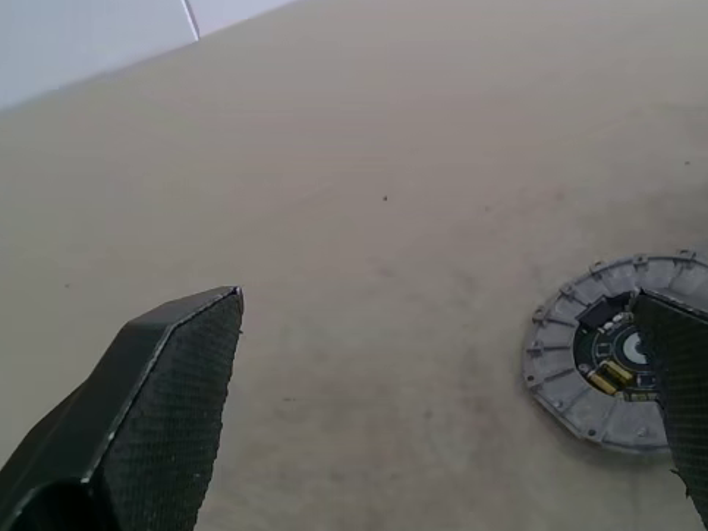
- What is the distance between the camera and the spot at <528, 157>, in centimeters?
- Maybe 29.8 centimeters.
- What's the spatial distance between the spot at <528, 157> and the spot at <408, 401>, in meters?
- 0.162 meters
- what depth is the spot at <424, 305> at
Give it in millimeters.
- Around 230 millimeters.
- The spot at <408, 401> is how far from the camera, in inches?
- Around 7.7 inches.
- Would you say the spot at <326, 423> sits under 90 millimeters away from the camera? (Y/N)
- N
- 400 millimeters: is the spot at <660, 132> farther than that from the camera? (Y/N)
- N
